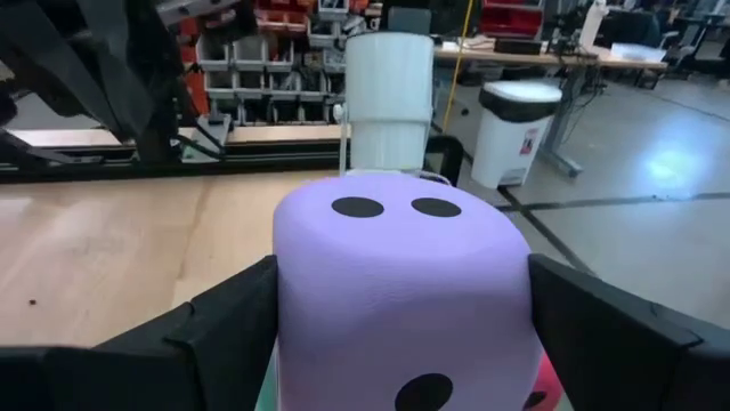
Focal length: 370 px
(1) I need to know: is the spot at (457, 115) over 1.9 m from the camera?
Solution: yes
(2) Depth estimate for the spot at (557, 322), please.
Solution: Its depth is about 0.09 m.
(3) Which is farther out, the spot at (603, 25) or the spot at (492, 292)?
Solution: It's the spot at (603, 25).
(4) What's the camera's distance to the spot at (694, 254)?
Solution: That's 2.07 m.
(5) If I'm looking through this camera, how far away is the spot at (572, 284)?
Solution: Its depth is about 0.09 m.
(6) Estimate the real-world distance between the spot at (640, 32) and the spot at (694, 254).
Solution: Around 1.59 m.
